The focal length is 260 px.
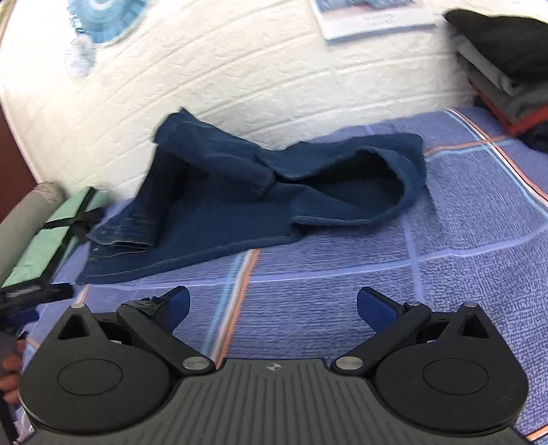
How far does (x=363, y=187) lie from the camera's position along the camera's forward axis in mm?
257

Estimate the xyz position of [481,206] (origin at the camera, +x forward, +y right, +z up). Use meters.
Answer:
(0.177, 0.185, 0.016)

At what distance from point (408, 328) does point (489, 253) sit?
145mm

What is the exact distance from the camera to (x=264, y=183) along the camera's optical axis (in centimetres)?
29.3

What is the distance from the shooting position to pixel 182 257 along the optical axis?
0.296 m

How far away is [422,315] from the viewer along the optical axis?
7.7cm

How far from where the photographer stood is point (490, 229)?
158 millimetres

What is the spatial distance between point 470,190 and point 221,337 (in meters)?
0.265

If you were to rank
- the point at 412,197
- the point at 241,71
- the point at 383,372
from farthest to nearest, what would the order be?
the point at 241,71 > the point at 412,197 > the point at 383,372

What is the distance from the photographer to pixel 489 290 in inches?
5.10

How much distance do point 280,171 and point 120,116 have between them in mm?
428

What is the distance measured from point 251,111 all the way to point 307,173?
9.02 inches

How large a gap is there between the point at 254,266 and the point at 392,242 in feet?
0.435

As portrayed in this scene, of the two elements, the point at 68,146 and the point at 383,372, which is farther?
the point at 68,146

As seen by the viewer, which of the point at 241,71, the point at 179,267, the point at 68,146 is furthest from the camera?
the point at 68,146

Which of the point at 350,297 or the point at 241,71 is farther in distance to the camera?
the point at 241,71

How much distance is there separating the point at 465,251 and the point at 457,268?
0.059 feet

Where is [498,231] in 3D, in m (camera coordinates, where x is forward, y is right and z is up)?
(0.152, 0.182, -0.006)

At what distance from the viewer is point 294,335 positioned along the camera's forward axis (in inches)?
7.09

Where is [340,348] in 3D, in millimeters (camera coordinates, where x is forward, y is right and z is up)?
(156, 45, -84)

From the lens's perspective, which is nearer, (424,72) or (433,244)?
(433,244)

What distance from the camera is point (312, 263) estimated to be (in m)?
0.229

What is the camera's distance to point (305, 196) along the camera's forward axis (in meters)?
0.267
